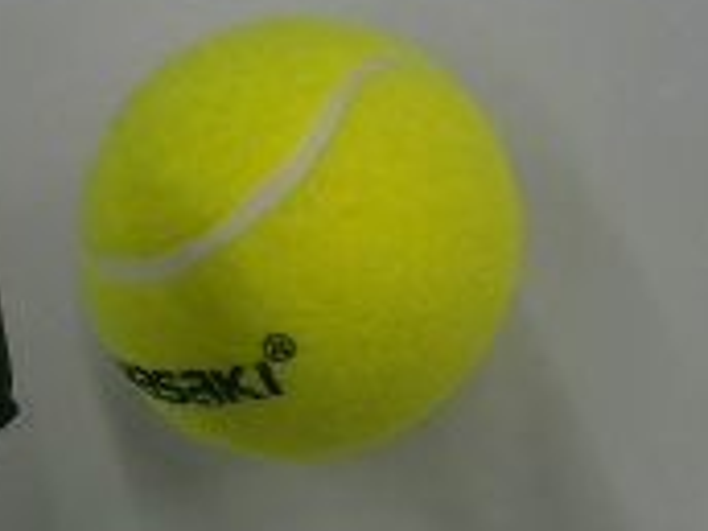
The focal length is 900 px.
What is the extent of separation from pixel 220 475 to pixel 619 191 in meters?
0.094

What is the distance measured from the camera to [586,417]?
16.4 cm

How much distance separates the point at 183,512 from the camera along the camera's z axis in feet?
0.527

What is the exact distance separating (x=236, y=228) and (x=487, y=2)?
0.107 m

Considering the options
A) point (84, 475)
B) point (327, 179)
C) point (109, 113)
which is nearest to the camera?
point (327, 179)

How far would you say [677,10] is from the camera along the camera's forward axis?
0.190 metres

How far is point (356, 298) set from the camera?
11.1cm

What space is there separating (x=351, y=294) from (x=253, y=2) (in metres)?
0.105

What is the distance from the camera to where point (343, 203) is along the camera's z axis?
0.359 ft

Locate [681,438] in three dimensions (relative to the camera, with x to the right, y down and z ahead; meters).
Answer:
(0.060, 0.031, 0.162)

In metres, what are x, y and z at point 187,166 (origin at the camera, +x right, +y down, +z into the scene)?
(-0.021, -0.012, 0.113)

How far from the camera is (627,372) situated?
6.55 inches

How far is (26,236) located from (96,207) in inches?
2.51

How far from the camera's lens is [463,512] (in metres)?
0.160

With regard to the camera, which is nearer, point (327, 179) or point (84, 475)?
point (327, 179)

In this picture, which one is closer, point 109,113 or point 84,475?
point 84,475

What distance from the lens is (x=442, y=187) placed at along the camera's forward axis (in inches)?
4.53

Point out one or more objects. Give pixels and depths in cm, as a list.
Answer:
- tennis ball [302, 236]: 10.9 cm
